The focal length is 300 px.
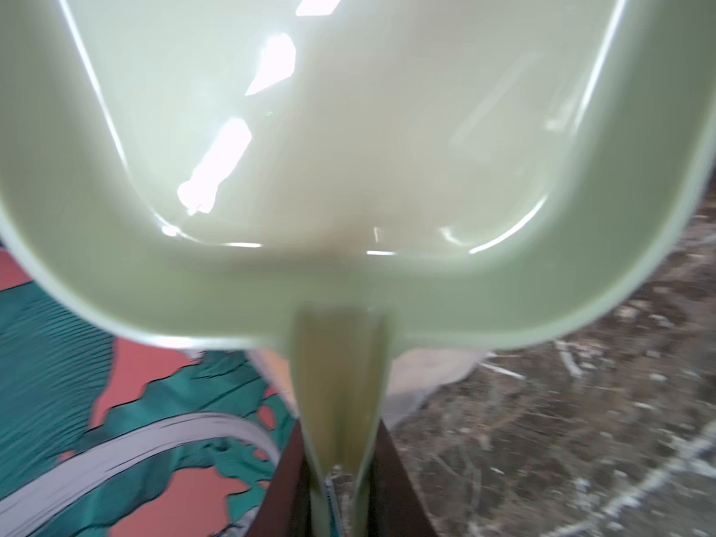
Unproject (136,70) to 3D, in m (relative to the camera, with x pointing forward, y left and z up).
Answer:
(0.059, 0.046, 0.039)

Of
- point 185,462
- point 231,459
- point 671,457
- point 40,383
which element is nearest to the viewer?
point 671,457

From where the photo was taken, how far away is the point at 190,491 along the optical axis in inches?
17.15

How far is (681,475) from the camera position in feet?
0.96

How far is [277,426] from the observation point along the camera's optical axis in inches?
23.31

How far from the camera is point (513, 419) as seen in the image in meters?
0.38

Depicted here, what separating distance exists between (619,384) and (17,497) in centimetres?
65.8

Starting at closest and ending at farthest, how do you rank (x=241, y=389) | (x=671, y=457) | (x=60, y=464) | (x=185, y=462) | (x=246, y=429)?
1. (x=671, y=457)
2. (x=60, y=464)
3. (x=185, y=462)
4. (x=246, y=429)
5. (x=241, y=389)

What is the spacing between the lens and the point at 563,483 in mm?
342

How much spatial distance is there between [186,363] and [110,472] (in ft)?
0.58

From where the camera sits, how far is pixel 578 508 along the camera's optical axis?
33.1cm

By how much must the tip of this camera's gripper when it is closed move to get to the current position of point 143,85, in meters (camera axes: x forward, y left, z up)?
(-0.034, 0.039, 0.085)

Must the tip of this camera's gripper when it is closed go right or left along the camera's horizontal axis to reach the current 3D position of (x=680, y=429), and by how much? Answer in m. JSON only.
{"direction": "right", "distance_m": 0.298}

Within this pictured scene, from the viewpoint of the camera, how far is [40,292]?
43.1cm

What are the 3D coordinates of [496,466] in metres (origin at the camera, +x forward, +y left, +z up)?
(0.386, -0.167, -0.225)

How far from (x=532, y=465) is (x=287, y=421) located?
43.5cm

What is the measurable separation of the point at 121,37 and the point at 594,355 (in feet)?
1.44

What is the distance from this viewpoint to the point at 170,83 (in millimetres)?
61

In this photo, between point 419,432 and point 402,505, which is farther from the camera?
point 419,432

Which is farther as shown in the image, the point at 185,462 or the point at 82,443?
the point at 185,462

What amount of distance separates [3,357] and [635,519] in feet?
2.39

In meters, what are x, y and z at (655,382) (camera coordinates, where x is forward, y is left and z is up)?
(0.313, -0.285, -0.103)

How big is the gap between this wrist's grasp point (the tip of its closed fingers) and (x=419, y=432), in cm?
41.4

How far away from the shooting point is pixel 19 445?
1.108 feet

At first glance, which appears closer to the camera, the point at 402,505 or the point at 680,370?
the point at 402,505

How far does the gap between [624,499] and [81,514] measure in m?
0.59

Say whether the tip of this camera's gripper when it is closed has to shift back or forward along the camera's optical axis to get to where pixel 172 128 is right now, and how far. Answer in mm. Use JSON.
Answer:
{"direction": "back", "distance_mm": 31}
